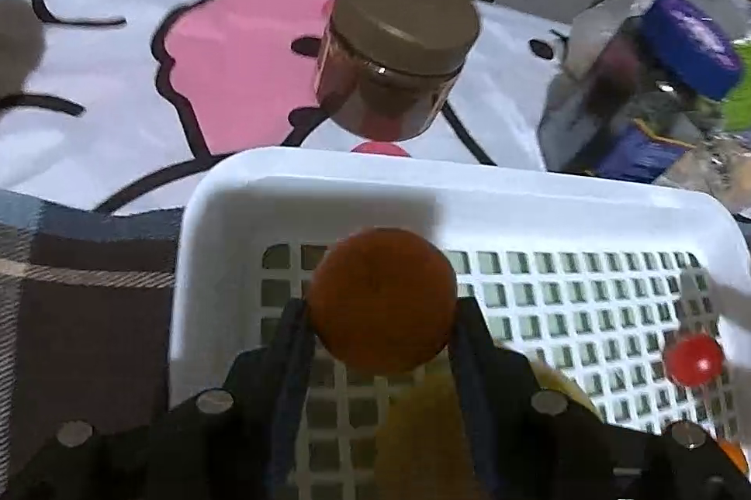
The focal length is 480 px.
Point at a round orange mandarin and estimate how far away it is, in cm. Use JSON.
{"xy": [383, 301], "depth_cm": 10.7}
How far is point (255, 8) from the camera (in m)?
0.28
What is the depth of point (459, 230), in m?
0.21
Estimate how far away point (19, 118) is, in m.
0.19
